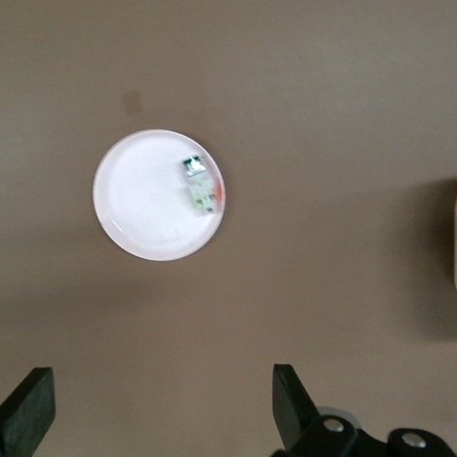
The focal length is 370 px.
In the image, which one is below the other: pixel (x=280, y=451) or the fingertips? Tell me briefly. In the image, pixel (x=280, y=451) is below the fingertips.
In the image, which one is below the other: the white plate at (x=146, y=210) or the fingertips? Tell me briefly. In the image, the fingertips are below the white plate at (x=146, y=210).
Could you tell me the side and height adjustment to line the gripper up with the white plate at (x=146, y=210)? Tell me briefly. Slide 2.1 in to the left and 2.4 in up.
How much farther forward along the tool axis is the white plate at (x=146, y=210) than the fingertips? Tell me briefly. About 15.2 in, forward only.
